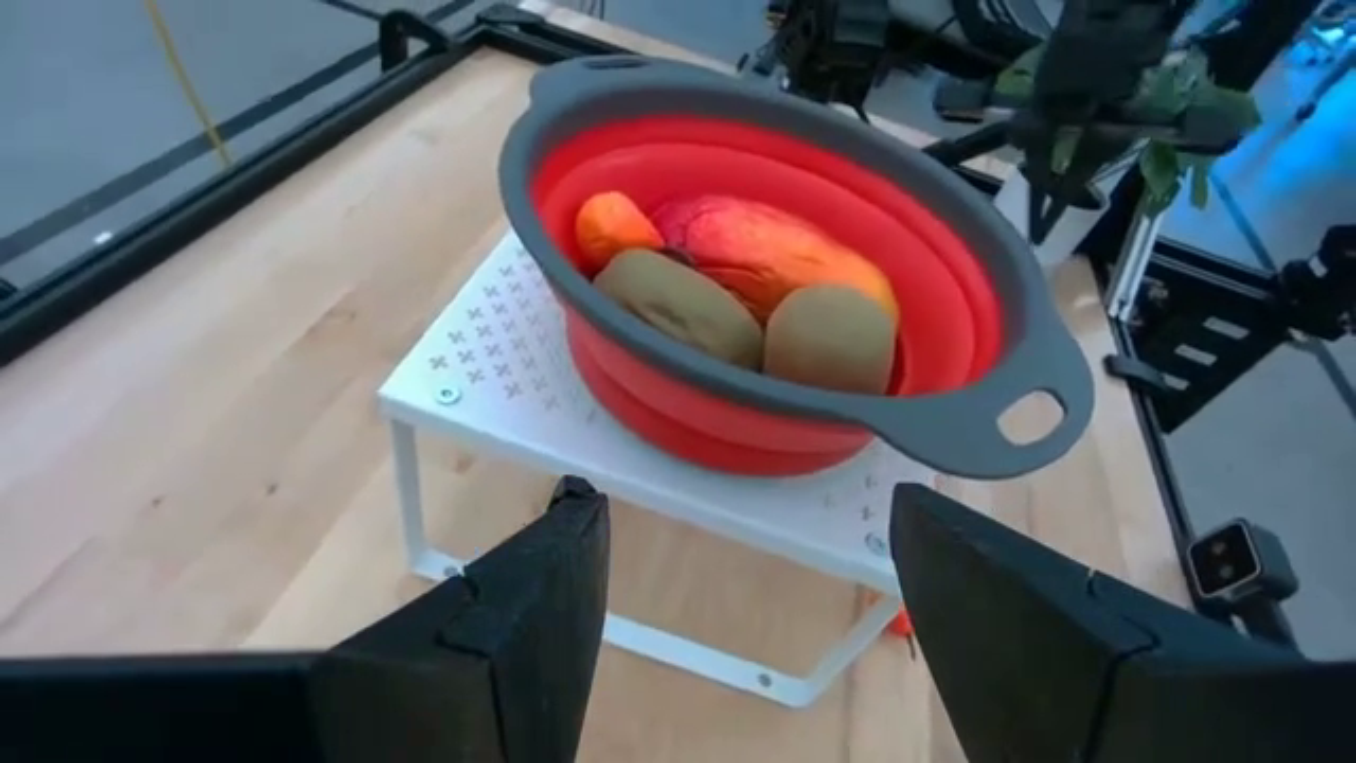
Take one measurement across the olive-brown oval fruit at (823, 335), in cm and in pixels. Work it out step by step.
True size ≈ 4.3 cm
Opposite edges: (768, 326), (892, 347)
Size in the image = √((892 - 768)² + (347 - 326)²) = 126 px
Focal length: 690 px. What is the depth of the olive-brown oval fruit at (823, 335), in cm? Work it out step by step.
Distance = focal length × true size / size in the image = 690 × 4.3 / 126 = 23.5 cm
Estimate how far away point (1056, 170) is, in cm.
46.1
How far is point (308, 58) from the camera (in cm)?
247.5
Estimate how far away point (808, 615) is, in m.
0.388
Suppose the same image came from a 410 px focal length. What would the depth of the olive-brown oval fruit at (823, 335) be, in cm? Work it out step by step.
Distance = focal length × true size / size in the image = 410 × 4.3 / 126 = 14.0 cm
